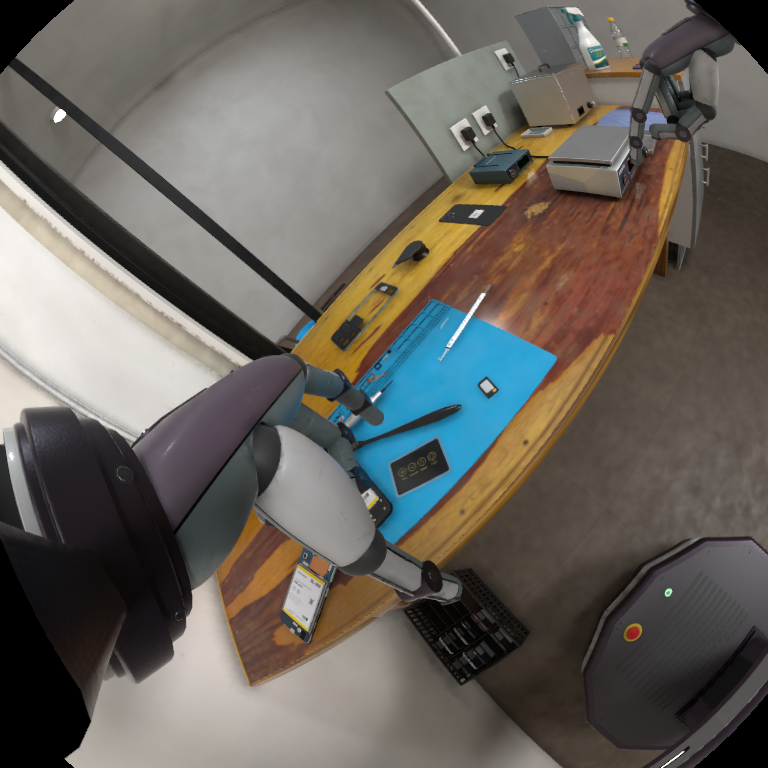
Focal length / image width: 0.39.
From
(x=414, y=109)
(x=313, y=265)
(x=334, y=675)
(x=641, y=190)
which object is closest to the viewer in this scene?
(x=641, y=190)

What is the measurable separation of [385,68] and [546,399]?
3462mm

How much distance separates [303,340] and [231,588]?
1.912 feet

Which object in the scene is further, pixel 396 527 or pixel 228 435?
pixel 396 527

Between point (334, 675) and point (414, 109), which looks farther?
point (414, 109)

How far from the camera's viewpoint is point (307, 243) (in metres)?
2.402

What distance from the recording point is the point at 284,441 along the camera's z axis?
0.265ft

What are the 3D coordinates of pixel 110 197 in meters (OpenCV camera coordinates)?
(-2.164, -1.475, 1.288)

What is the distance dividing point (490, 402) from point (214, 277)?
254.5 centimetres

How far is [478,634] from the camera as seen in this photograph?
63.8cm

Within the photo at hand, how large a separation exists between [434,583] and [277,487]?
0.087m

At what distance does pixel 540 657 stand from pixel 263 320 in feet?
9.591

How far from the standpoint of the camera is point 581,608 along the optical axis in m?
0.584

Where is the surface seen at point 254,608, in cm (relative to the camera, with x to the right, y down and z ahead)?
(-22.2, 38.6, 37.4)

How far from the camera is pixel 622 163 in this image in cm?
28.9

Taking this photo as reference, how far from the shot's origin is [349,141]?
2072 millimetres

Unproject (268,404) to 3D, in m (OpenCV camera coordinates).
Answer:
(-0.037, 0.006, 0.089)

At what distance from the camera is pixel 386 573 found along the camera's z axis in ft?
0.333

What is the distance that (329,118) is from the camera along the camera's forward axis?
186.9 centimetres

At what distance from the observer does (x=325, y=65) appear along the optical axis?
5.017 ft

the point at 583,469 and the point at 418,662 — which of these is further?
the point at 583,469

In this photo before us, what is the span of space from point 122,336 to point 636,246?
3.247ft

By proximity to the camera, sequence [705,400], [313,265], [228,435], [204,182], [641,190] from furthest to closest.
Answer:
[313,265] → [204,182] → [705,400] → [641,190] → [228,435]
